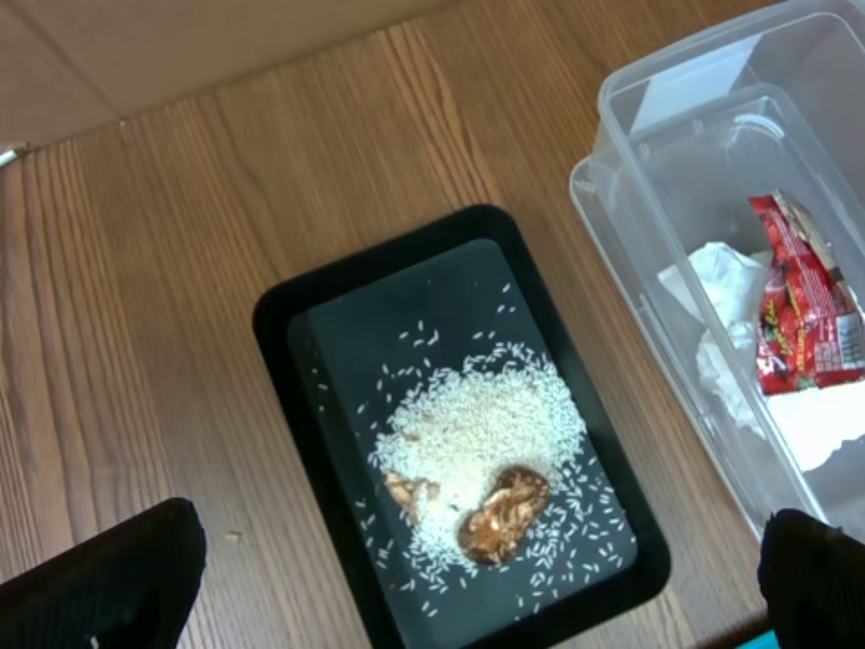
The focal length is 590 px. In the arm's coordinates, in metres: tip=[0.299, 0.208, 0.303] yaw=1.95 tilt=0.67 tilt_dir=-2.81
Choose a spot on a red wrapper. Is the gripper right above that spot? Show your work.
Red wrapper: pixel (817, 350)
Spot straight below the gripper: (461, 473)
Gap right in the image ≈ 0.215 m
Gap up in the image ≈ 0.077 m
Image right, in the arm's axes = (cos(yaw), sin(yaw)) = (cos(1.95), sin(1.95)) = (-0.370, 0.929)
Image up, in the arm's axes = (-sin(yaw), cos(yaw)) = (-0.929, -0.370)
Move = gap right × image right + gap up × image up = 0.215 × (-0.370, 0.929) + 0.077 × (-0.929, -0.370) = (-0.151, 0.171) m
Goal = tip + move = (0.299, 0.208) + (-0.151, 0.171) = (0.148, 0.379) m
Length of the move = √((-0.151)² + 0.171²) = 0.228 m
Lined up (within 0.02 m)? 0.228 ≥ 0.02, so no
